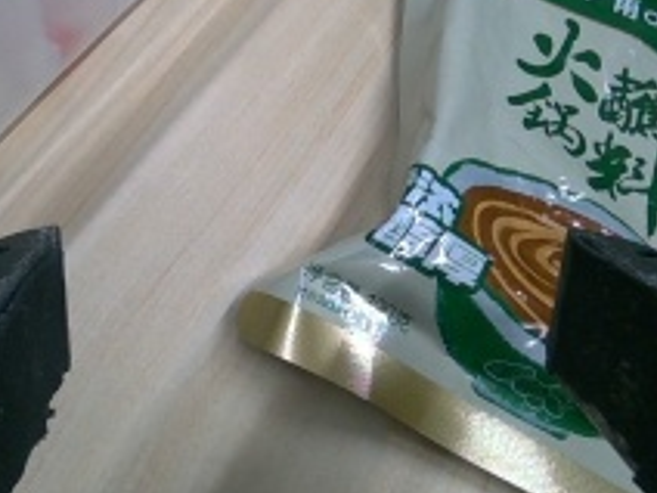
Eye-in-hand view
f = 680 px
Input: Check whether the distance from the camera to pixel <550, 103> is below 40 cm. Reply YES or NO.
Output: YES
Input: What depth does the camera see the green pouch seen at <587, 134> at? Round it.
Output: 18 cm
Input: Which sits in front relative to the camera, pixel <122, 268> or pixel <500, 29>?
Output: pixel <122, 268>
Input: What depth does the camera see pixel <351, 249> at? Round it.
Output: 14 cm
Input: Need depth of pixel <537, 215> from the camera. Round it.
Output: 16 cm
